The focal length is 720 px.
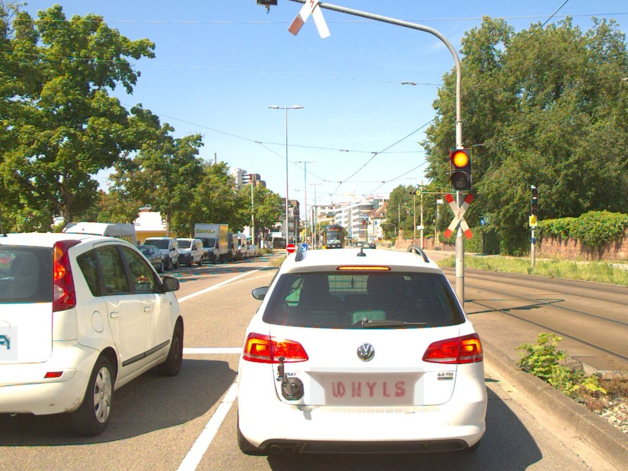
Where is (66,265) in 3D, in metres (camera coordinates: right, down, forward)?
(-1.88, 0.22, 5.58)

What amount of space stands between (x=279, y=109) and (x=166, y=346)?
42.4 meters

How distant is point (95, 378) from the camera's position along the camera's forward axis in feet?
17.9

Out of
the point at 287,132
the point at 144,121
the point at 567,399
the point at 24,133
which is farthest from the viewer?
the point at 287,132

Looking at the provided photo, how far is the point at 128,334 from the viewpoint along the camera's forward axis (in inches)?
251

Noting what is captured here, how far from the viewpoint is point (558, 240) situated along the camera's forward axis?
151 feet

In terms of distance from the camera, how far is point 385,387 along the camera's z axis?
4.54m

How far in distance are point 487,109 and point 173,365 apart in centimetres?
4990

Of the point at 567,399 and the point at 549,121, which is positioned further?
the point at 549,121

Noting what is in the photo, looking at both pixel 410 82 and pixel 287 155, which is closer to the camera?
pixel 410 82

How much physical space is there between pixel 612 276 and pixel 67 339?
64.0 feet

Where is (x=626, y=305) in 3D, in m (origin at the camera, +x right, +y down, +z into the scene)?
(6.46, 1.38, 14.60)

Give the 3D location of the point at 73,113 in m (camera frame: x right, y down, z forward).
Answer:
(-12.46, -6.02, 38.08)

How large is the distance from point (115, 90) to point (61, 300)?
108 ft

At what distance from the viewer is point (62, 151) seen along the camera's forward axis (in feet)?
108

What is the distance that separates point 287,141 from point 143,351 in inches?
1687

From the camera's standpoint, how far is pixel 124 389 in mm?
6945

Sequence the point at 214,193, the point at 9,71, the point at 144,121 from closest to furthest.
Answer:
the point at 9,71, the point at 144,121, the point at 214,193

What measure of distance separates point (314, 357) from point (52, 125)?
32.7 metres

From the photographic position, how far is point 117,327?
19.9ft

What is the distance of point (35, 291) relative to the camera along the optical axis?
5752 mm

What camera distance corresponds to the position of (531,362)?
7693mm
